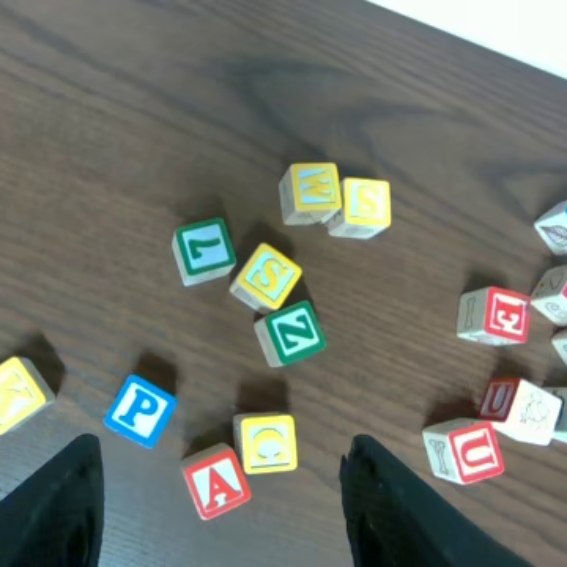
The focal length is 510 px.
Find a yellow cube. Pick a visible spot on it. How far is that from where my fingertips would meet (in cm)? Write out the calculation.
Where the fingertips would meet: pixel (214, 464), depth ≈ 9.5 cm
Yellow cube: pixel (266, 281), depth ≈ 30.0 cm
Forward = object depth − fingertip depth = 30.0 − 9.5 = 20.5 cm
Right of the fingertips ≈ 2.8 cm
Down from the fingertips ≈ -3.5 cm
Straight-line distance = √(forward² + right² + down²) = √(20.5² + 2.8² + (-3.5)²) = 21.0 cm
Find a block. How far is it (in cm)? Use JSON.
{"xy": [11, 392], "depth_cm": 26.8}
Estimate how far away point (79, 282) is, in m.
0.31
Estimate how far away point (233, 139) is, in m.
0.35
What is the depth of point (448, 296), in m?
0.35
